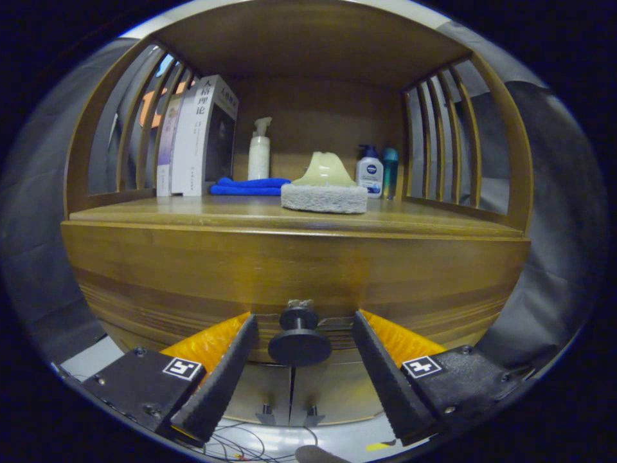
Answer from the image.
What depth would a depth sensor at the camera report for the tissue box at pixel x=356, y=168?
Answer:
tissue box not visible
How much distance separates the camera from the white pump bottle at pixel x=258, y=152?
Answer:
15.4 in
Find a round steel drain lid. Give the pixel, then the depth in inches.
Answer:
not found
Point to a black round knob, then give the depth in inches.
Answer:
x=299, y=337, 4.0 in
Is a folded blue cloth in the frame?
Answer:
yes
